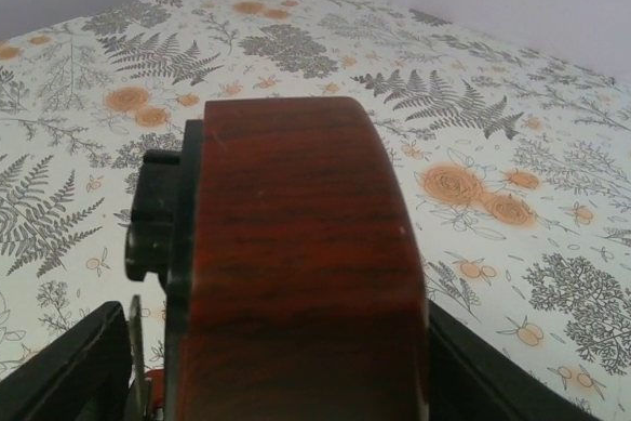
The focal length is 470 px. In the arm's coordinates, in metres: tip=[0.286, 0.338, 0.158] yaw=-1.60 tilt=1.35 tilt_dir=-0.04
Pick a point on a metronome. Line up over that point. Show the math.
Metronome: pixel (298, 259)
Spot straight below the gripper: (271, 330)
Offset right in the image ~ 0.004 m
Offset up in the image ~ -0.008 m (measured in the arm's xy plane; from this camera angle, the point appears above the landing spot)
Image right, in the arm's axes = (cos(yaw), sin(yaw)) = (cos(-1.60), sin(-1.60)) = (-0.029, -1.000)
Image up, in the arm's axes = (-sin(yaw), cos(yaw)) = (1.000, -0.029)
Move = offset right * image right + offset up * image up = 0.004 * (-0.029, -1.000) + (-0.008) * (1.000, -0.029) = (-0.008, -0.004) m
Target = tip + move = (0.286, 0.338) + (-0.008, -0.004) = (0.278, 0.334) m
Distance to move = sqrt((-0.008)**2 + (-0.004)**2) = 0.009 m
Lined up before the move (within 0.02 m)? 0.009 < 0.02, so yes
